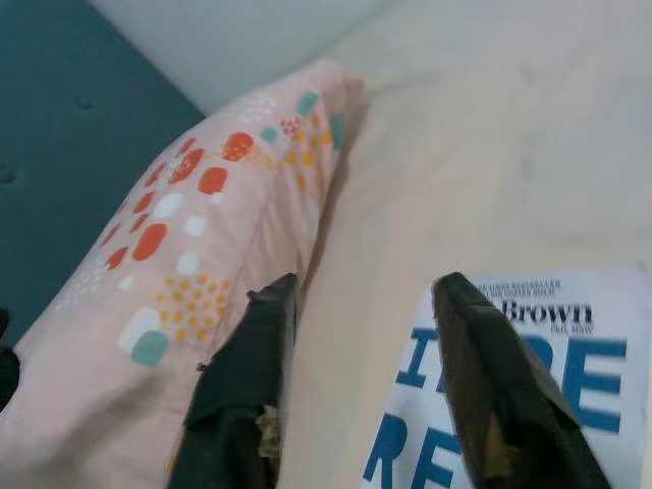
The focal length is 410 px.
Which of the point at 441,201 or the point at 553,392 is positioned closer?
the point at 553,392

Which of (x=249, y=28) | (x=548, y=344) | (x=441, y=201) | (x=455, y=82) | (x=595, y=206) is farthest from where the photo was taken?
(x=249, y=28)

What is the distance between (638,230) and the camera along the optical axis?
23.7 centimetres

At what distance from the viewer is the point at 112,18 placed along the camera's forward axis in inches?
35.23

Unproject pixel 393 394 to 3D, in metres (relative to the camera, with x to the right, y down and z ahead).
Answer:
(0.045, 0.101, 0.268)

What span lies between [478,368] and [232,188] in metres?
0.317

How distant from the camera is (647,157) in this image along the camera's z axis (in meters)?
0.262

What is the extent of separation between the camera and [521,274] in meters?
0.261

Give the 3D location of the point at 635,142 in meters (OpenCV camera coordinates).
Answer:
(0.208, -0.065, 0.275)

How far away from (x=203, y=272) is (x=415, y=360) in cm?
17.2

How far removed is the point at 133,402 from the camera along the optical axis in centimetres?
27.3

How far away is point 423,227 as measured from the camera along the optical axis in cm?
35.2

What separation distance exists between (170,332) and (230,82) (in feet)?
2.568

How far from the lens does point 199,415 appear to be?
6.4cm

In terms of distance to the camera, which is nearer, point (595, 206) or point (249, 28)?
point (595, 206)

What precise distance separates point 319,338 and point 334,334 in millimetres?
16

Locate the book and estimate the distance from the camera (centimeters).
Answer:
(571, 377), 19.3 centimeters

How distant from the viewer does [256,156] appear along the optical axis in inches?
15.14
